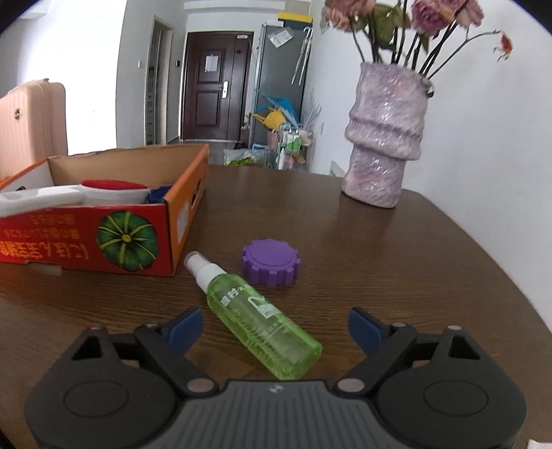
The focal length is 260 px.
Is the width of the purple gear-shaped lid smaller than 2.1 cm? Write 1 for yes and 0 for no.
0
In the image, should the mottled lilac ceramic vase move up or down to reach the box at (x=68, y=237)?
down
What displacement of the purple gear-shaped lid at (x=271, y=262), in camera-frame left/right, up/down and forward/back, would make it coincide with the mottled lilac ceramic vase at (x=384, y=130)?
16.9 cm to the right, 19.4 cm up, 11.7 cm forward
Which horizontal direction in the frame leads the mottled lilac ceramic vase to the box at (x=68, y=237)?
left
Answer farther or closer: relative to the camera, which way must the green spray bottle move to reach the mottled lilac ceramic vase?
farther
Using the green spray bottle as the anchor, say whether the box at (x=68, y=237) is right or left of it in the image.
left
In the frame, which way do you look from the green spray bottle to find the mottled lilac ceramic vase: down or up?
up
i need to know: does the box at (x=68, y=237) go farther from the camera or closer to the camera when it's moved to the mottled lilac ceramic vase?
farther
